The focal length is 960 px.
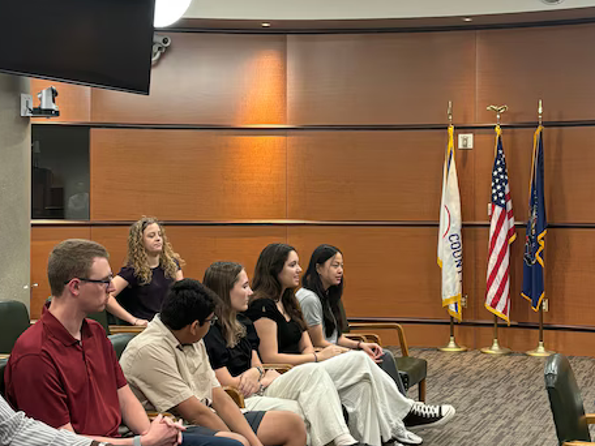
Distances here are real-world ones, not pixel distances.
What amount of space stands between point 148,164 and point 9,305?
432 cm

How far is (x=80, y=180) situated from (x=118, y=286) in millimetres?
3193

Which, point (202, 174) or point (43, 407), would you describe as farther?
point (202, 174)

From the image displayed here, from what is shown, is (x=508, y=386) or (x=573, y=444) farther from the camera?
(x=508, y=386)

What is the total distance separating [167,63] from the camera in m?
9.51

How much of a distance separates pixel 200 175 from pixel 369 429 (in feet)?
16.8

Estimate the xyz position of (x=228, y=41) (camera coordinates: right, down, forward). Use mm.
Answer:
(-677, -1802, 9517)

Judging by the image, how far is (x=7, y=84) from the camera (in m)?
5.95

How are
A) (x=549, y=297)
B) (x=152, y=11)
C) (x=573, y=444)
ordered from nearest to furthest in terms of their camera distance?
1. (x=573, y=444)
2. (x=152, y=11)
3. (x=549, y=297)

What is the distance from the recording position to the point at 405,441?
568cm

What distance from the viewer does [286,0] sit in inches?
359

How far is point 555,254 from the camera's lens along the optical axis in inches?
351

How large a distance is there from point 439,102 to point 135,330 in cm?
447

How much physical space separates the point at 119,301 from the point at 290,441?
2.83 metres

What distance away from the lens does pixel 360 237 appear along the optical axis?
950cm

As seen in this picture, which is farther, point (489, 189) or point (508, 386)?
point (489, 189)

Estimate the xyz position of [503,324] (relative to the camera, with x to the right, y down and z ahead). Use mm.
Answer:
(1966, 969, 9142)

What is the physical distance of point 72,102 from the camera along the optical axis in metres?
9.27

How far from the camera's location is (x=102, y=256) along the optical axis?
11.9 feet

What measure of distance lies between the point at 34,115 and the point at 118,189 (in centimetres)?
348

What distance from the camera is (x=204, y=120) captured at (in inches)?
375

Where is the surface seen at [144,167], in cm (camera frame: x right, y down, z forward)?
(-148, -54, 948)

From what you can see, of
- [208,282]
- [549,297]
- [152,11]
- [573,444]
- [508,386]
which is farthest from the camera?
[549,297]
